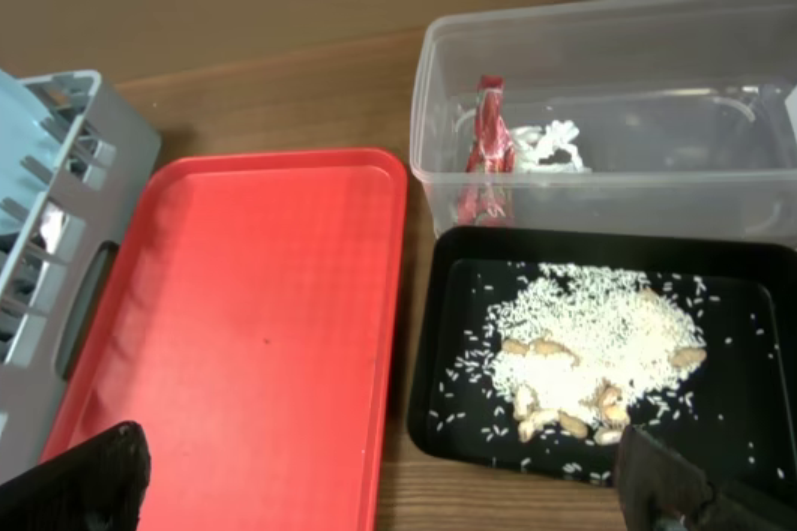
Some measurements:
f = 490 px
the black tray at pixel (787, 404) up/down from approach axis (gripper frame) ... 153 millimeters down
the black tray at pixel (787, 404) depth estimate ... 335 millimeters
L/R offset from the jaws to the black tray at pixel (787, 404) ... 281 millimeters right
